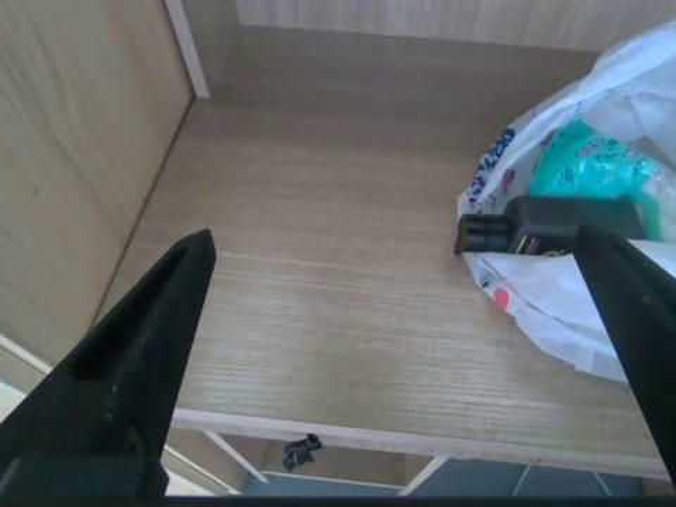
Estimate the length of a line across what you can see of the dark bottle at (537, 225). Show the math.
True size ~ 12.7 cm
Edge pixels: (458, 224), (643, 227)
Size in the image = sqrt((643 - 458)**2 + (227 - 224)**2) = 185 px
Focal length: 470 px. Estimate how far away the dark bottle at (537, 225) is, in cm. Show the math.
Distance = focal length * true size / size in the image = 470 * 12.7 / 185 = 32.3 cm
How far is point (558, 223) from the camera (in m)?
0.329
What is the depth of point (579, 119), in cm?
41.4
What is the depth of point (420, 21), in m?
0.540
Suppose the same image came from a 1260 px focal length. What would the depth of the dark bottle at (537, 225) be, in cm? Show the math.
Distance = focal length * true size / size in the image = 1260 * 12.7 / 185 = 86.5 cm
